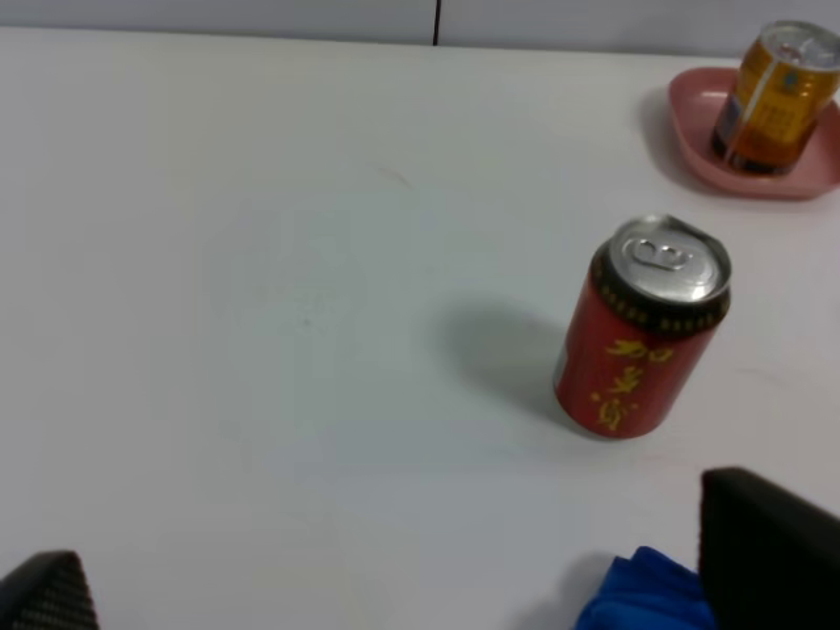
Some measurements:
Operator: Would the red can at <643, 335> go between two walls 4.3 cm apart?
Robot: Nope.
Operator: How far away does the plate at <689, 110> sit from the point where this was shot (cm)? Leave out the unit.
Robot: 66.2
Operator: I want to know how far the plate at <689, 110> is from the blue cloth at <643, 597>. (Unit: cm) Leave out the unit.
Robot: 43.4
